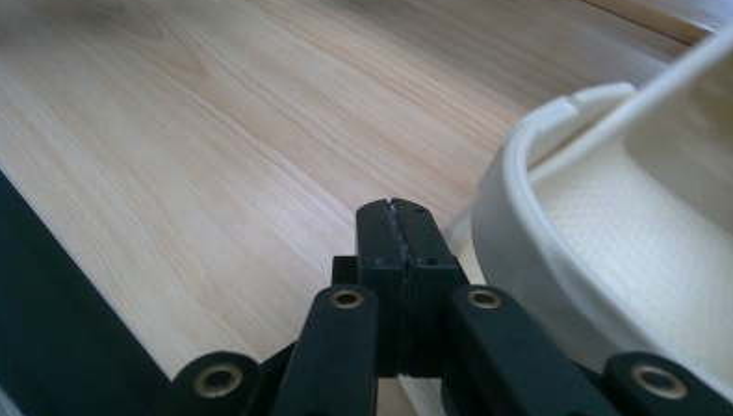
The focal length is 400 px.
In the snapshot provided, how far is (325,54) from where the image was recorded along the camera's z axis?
22.2 centimetres

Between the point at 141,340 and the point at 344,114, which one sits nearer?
the point at 141,340

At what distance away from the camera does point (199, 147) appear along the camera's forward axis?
0.187 meters

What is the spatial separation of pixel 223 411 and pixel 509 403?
1.45 inches

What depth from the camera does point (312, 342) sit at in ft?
0.202

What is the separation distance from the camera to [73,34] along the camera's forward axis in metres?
0.225

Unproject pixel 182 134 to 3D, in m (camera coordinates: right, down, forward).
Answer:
(-0.088, -0.035, 0.190)

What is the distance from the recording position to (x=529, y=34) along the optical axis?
0.236 m

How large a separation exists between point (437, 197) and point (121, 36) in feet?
0.658

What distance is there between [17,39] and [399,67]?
0.708 ft

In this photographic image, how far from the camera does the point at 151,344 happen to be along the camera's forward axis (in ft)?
0.465

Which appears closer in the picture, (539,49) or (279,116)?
(279,116)

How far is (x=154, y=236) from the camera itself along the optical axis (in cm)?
16.3

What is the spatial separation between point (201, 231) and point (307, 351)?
122 mm

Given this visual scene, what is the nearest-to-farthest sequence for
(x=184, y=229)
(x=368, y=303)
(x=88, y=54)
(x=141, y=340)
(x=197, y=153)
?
(x=368, y=303) → (x=141, y=340) → (x=184, y=229) → (x=197, y=153) → (x=88, y=54)

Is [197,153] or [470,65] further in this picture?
[470,65]

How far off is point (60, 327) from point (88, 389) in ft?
0.095

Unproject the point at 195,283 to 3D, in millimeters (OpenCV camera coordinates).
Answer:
(-66, 29, 154)

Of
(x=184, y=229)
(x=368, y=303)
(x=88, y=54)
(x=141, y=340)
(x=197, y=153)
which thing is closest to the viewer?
(x=368, y=303)

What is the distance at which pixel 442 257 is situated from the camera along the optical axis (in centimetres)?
8.3

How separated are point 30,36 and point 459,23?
0.810 feet

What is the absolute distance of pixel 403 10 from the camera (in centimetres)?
24.4

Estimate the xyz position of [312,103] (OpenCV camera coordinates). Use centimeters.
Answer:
(-2.7, -5.3, 20.3)
